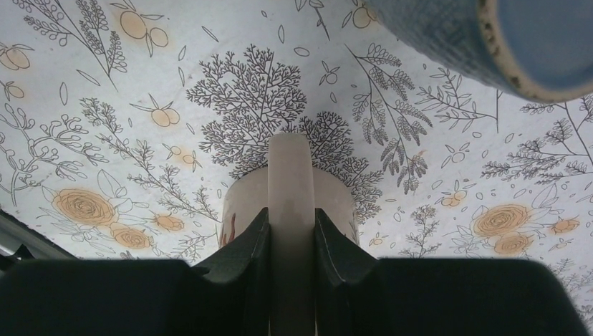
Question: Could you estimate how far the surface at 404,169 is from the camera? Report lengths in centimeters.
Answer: 19.4

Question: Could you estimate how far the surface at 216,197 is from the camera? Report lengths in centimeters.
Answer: 20.9

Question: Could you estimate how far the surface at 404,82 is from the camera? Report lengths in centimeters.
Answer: 15.4

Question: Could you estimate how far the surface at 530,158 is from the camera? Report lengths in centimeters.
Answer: 19.0

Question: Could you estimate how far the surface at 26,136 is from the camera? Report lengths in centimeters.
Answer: 17.4

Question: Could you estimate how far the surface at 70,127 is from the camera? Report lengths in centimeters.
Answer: 17.0

